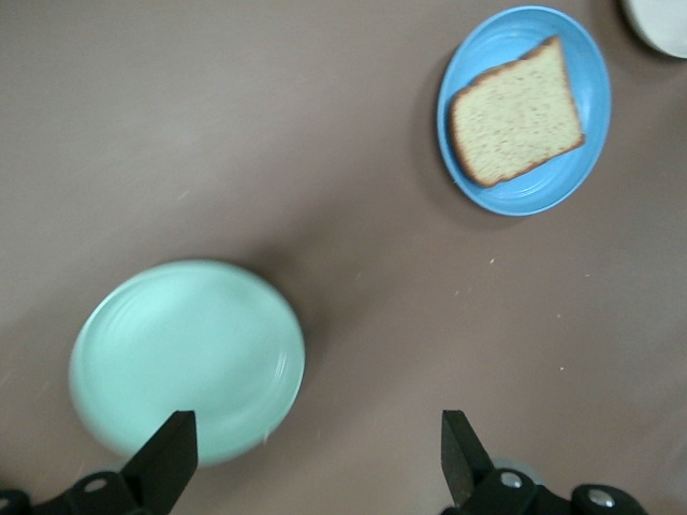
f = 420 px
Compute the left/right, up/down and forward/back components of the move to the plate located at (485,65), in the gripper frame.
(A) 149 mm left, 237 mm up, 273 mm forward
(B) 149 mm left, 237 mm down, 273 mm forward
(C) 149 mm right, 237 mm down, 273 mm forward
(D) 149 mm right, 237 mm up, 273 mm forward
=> D
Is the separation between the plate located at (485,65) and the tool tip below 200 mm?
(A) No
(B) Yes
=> A
